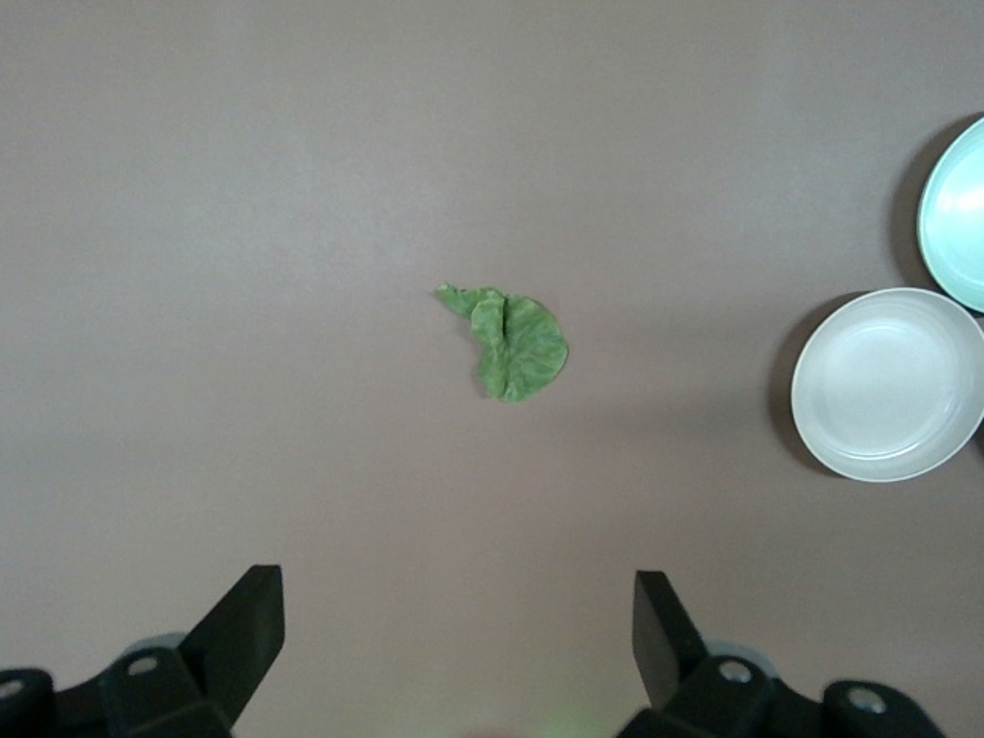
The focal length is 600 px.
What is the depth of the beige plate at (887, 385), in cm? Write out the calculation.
Real size ~ 19.8 cm
Edges: (887, 289), (887, 482)
Size in the image = 482 - 289 = 193 px
Depth = focal length * real size / size in the image = 600 * 19.8 / 193 = 61.6 cm
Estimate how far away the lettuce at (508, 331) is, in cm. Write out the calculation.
Real size ~ 11.9 cm
Edges: (486, 287), (537, 390)
Size in the image = sqrt((537 - 486)**2 + (390 - 287)**2) = 115 px
Depth = focal length * real size / size in the image = 600 * 11.9 / 115 = 62.1 cm
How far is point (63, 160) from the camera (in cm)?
59.6
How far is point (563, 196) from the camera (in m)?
0.591
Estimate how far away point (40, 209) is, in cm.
60.5
